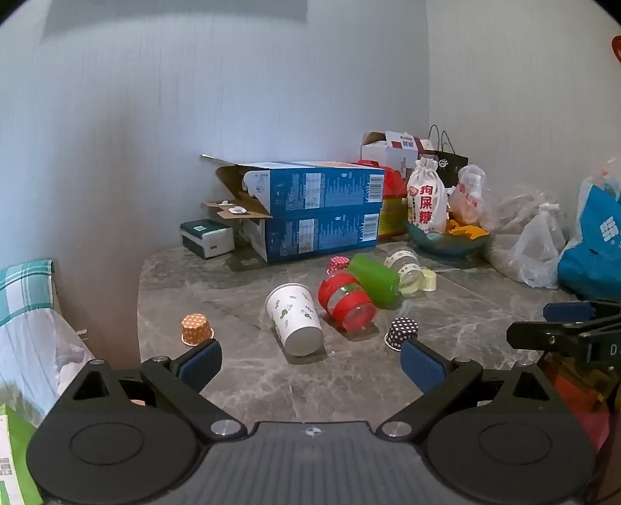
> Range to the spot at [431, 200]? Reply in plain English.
Somewhere near 63.9 centimeters.
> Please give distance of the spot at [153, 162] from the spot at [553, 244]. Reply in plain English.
Around 104.3 centimeters, point to point.
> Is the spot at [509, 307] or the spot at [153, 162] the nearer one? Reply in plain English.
Looks like the spot at [509, 307].
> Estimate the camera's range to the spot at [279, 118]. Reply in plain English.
76.2 centimeters from the camera.
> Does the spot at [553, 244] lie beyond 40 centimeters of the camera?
Yes
